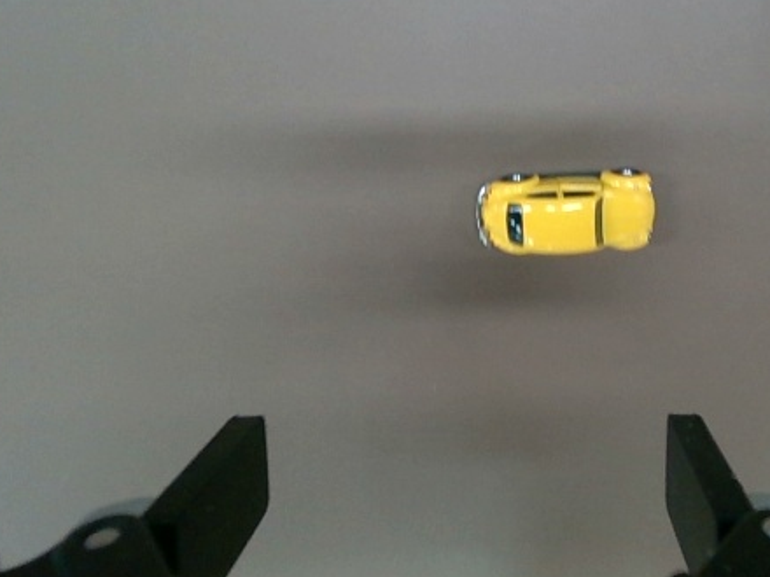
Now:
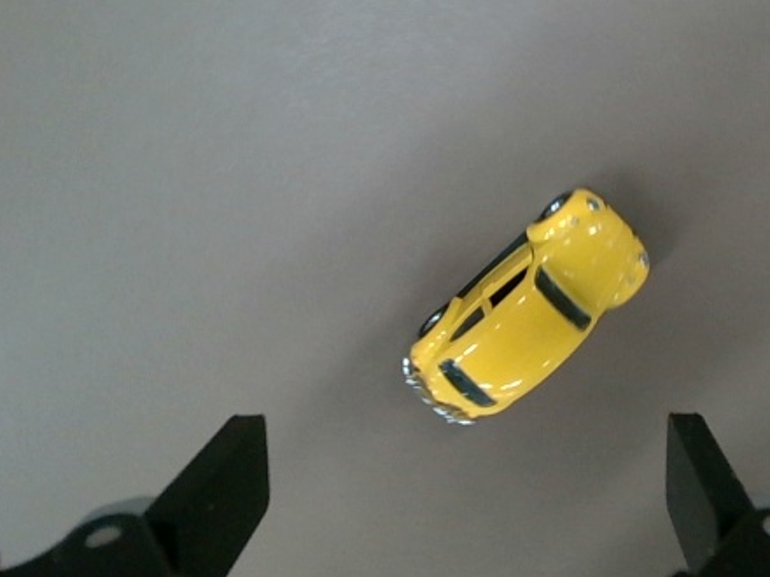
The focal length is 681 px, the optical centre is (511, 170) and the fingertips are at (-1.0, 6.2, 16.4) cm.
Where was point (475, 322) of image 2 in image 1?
[548, 197]
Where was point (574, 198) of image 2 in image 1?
[642, 176]
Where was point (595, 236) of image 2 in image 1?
[636, 204]
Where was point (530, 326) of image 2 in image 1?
[576, 223]
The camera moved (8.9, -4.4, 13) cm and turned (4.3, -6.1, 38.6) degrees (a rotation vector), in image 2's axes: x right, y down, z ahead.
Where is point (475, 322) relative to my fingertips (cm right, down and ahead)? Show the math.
In image 1: (548, 197)
Lens distortion: small
Without the rotation = (548, 197) rotated by (-4.3, 6.1, -38.6) degrees = (642, 192)
Shift in x = 642 - 475 = 167 px
Pixels from centre = 642 - 511 = 131 px
Depth = (focal length × move right - pixels from centre × move ahead) / shift = (681 × 8.9 - 131 × 13) / 167 = (6060.9 - 1703) / 167 = 4357.9 / 167 = 26.1 cm
Right of the camera = (x - centre x) × depth / focal length = (475 - 511) × 26.1 / 681 = -1.4 cm
Down from the camera = (y - centre y) × depth / focal length = (322 - 170) × 26.1 / 681 = 5.8 cm
From the fingertips = (right, down, depth) - fingertips = (-1.4, 5.8, 26.1) - (-1.0, 6.2, 16.4) = (-0.4, -0.4, 9.7) cm
Between the fingers? no
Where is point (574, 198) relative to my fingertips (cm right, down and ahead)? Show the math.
In image 1: (642, 176)
Lens distortion: small
Without the rotation = (642, 176) rotated by (-4.3, 6.1, -38.6) degrees = (704, 115)
Shift in x = 704 - 574 = 130 px
Pixels from centre = 704 - 511 = 193 px
Depth = (focal length × move right - pixels from centre × move ahead) / shift = (681 × 8.9 - 193 × 13) / 130 = (6060.9 - 2509) / 130 = 3551.9 / 130 = 27.3 cm
Right of the camera = (x - centre x) × depth / focal length = (574 - 511) × 27.3 / 681 = 2.5 cm
Down from the camera = (y - centre y) × depth / focal length = (198 - 170) × 27.3 / 681 = 1.1 cm
From the fingertips = (right, down, depth) - fingertips = (2.5, 1.1, 27.3) - (-1.0, 6.2, 16.4) = (3.5, -5.1, 10.9) cm
Between the fingers? no
